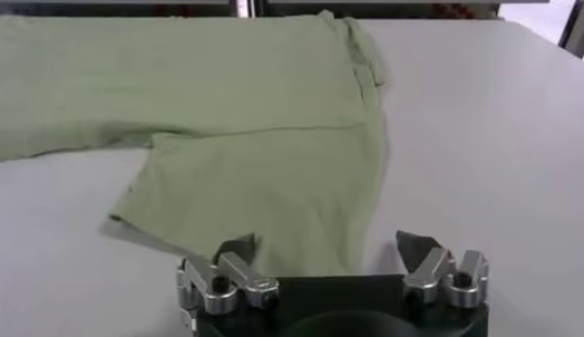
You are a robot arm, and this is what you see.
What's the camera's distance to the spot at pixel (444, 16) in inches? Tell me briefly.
49.7 in, roughly.
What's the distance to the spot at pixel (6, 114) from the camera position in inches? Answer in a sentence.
Its depth is about 14.4 in.
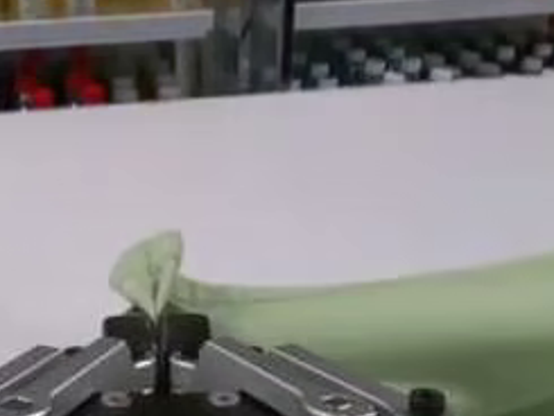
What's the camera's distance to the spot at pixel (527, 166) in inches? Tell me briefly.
19.6 in, roughly.
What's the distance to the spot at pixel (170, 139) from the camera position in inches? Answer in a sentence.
Its depth is about 19.5 in.
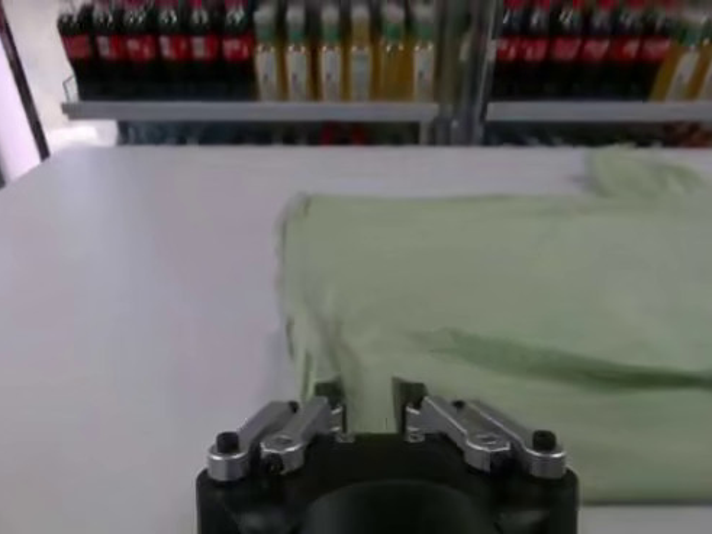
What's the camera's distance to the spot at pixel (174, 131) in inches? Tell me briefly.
53.3 in, roughly.
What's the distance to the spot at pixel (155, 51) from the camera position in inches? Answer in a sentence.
Its depth is about 42.1 in.
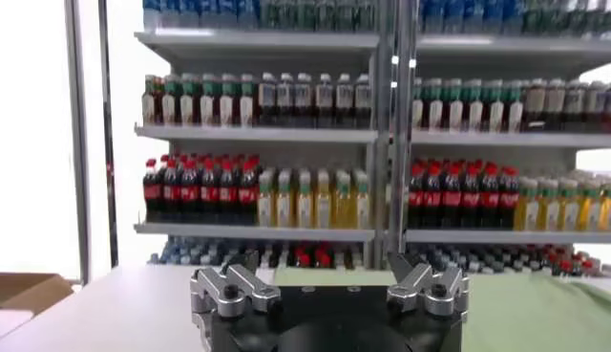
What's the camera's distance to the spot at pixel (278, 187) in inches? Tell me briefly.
47.9 in, roughly.
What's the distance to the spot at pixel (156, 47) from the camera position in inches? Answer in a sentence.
Its depth is about 48.2 in.
